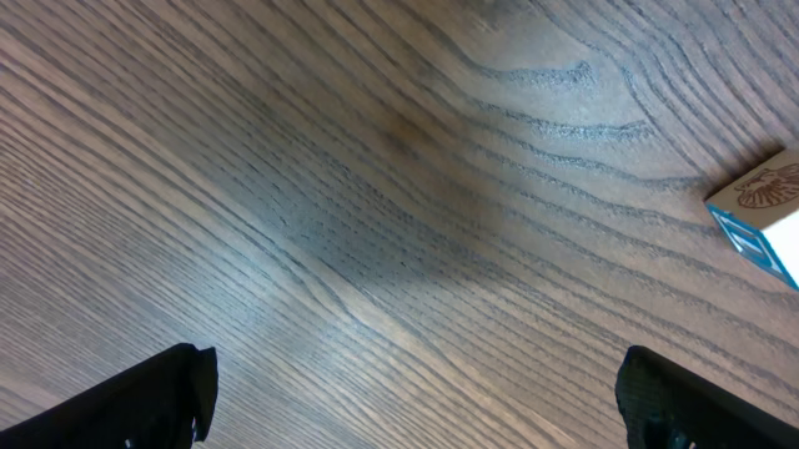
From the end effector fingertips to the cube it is 5 in.
